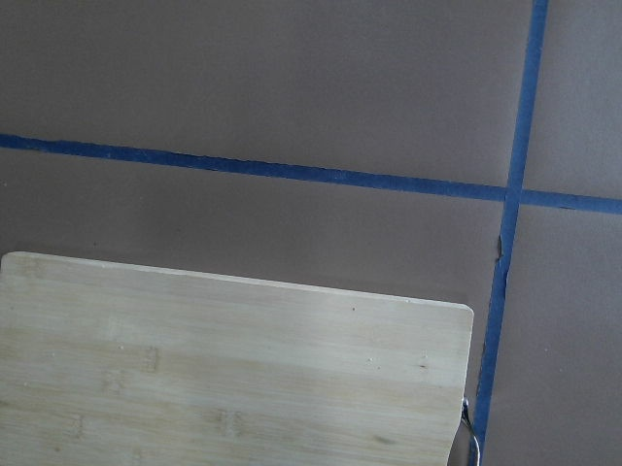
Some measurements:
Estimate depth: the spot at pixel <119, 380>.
320 mm.
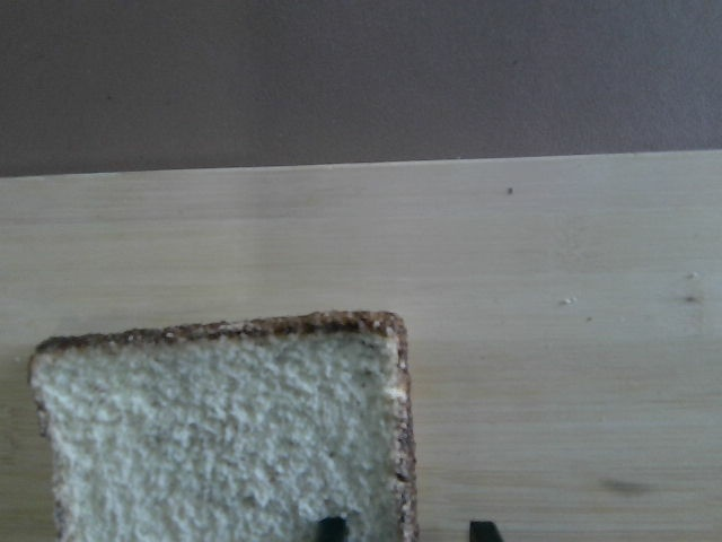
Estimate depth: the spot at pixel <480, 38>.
171 mm.
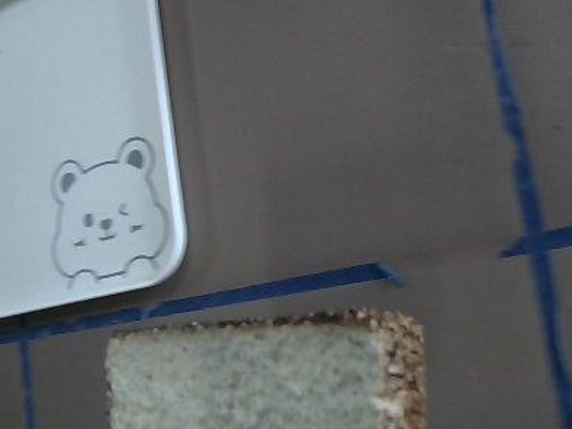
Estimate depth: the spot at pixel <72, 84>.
544 mm.
